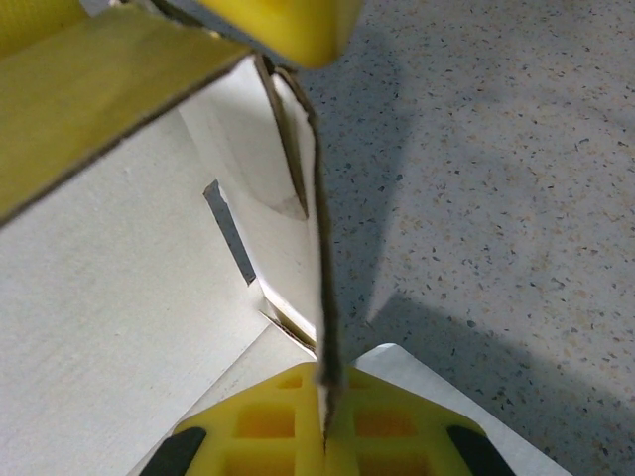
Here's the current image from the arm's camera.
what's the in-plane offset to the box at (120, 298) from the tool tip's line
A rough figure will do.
left by 5 cm, up by 2 cm
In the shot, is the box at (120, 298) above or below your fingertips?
above
